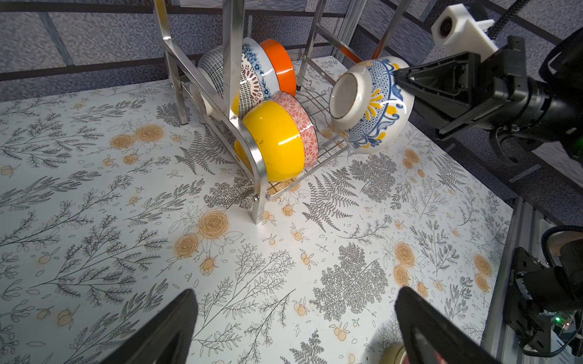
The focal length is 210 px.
TCP correction for the pink bowl @ (282, 97) ... left: 16 mm / up: 57 mm
fingertip-to-yellow bowl @ (270, 124) lateral offset ... left: 30 mm
jaw tips to the pink bowl @ (282, 97) forward along the approach axis ... 230 mm
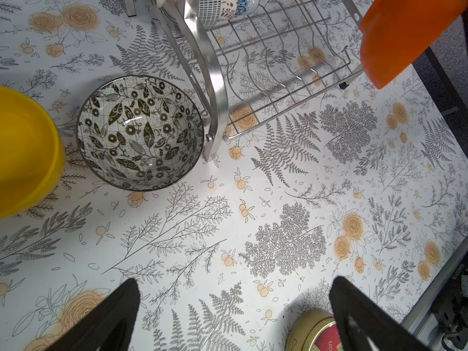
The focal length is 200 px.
TCP correction for the dish rack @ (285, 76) ... right: 95 mm / up: 75 mm
fingertip-to-dark floral bowl @ (139, 132) lateral offset ... left: 115 mm
jaw tips to the dish rack forward along the approach axis ... 327 mm
